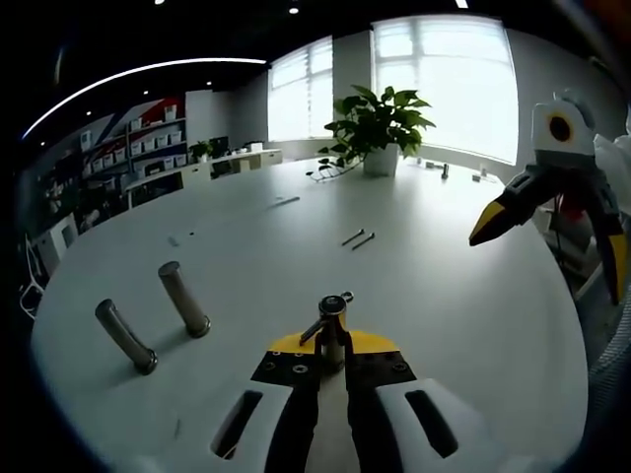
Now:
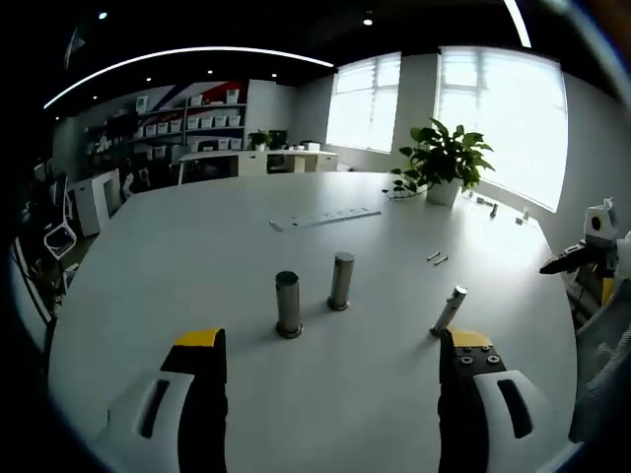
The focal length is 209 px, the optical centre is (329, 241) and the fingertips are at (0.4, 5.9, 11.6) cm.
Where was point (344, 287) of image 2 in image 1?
[188, 309]
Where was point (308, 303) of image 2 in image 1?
[170, 329]
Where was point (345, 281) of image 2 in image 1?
[184, 302]
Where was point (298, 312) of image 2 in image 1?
[134, 344]
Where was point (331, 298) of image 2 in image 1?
[185, 323]
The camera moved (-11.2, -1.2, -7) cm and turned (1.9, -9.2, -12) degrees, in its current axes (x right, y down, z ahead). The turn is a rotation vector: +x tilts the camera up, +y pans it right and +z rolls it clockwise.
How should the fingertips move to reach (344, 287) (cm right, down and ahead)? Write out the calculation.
Match in image 1: (188, 309)
Lens distortion: too large to triangulate
Depth by eye: about 21.1 cm
Right of the camera = (x - centre x) * depth / focal length = (344 - 329) * 21.1 / 209 = 1.5 cm
Down from the camera = (y - centre y) * depth / focal length = (287 - 241) * 21.1 / 209 = 4.6 cm
From the fingertips = (right, down, depth) - fingertips = (1.5, 4.6, 21.1) - (0.4, 5.9, 11.6) = (1.1, -1.3, 9.5) cm
Between the fingers? no
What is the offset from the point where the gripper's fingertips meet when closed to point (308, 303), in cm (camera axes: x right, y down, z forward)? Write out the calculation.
Match in image 1: (170, 329)
Lens distortion: too large to triangulate
Depth by eye: about 22.7 cm
Right of the camera: about -2.4 cm
Down from the camera: about 7.0 cm
From the fingertips = (right, down, depth) - fingertips = (-2.4, 7.0, 22.7) - (0.4, 5.9, 11.6) = (-2.8, 1.1, 11.1) cm
Between the fingers? no
